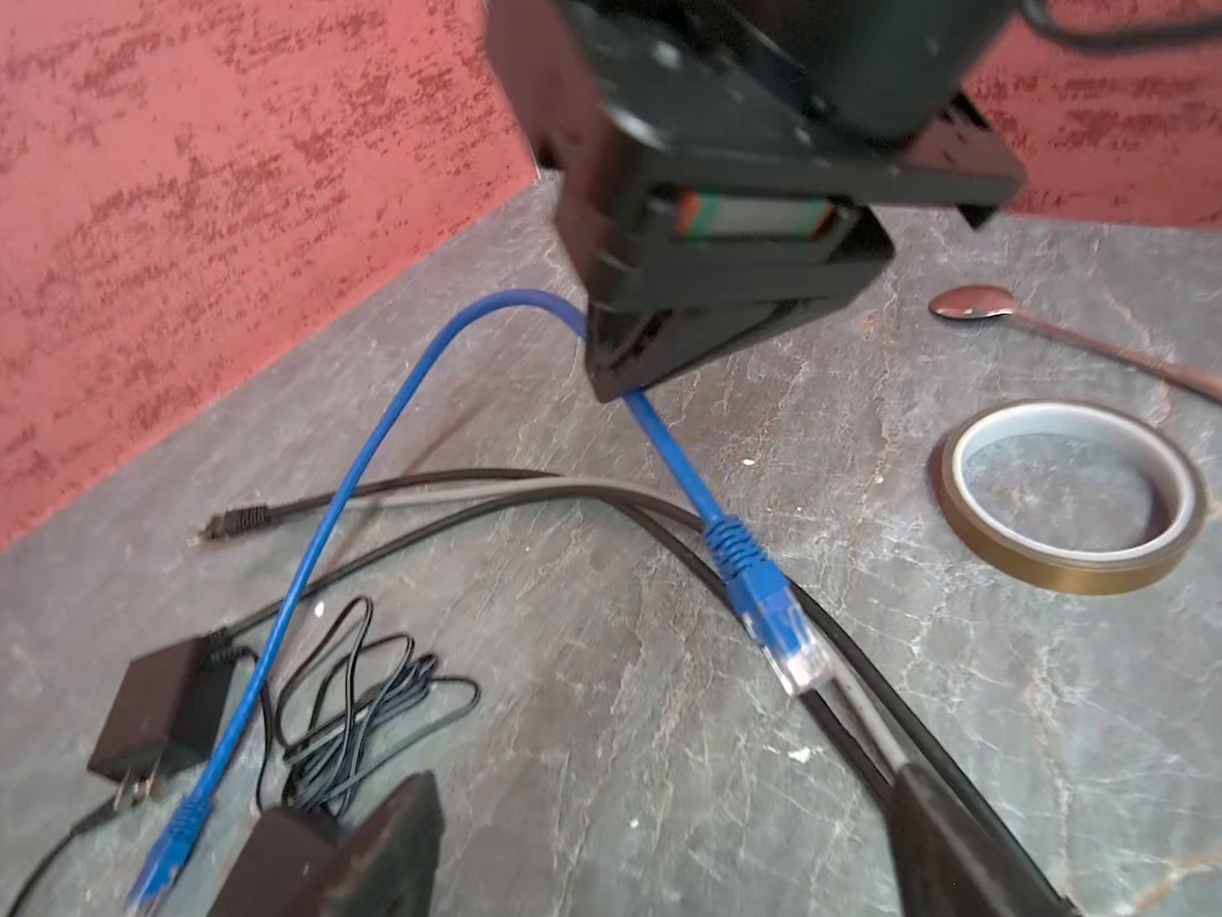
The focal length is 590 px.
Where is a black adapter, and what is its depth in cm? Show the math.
Pixel: (160, 728)
Edge pixels: (119, 686), (218, 728)
Apparent span = √((218 − 119)² + (728 − 686)²) = 108 px
Actual span ≈ 4.6 cm
Depth = focal length × actual span ÷ apparent span = 590 × 4.6 ÷ 108 = 25.1 cm
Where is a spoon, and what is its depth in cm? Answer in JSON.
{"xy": [967, 304], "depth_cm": 34.4}
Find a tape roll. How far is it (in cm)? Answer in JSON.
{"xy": [1065, 570], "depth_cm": 21.7}
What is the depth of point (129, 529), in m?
0.387
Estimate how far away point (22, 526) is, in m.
0.431
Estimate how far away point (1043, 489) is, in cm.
25.7
